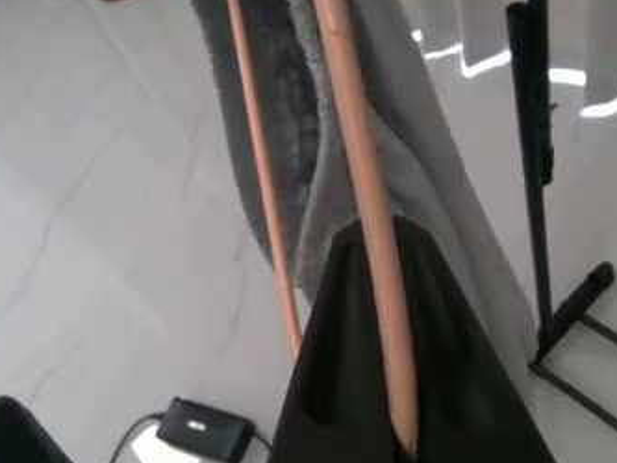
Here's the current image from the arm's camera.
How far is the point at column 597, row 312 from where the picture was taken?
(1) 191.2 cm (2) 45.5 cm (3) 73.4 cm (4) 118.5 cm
4
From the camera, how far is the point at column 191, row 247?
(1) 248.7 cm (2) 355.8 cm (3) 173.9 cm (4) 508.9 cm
3
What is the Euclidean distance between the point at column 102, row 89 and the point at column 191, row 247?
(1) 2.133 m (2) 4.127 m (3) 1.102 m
3
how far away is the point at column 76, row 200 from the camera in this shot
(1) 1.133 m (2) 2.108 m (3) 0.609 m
2
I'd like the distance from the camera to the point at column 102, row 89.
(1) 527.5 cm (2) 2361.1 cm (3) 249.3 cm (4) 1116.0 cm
3
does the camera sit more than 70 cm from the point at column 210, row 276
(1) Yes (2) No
1
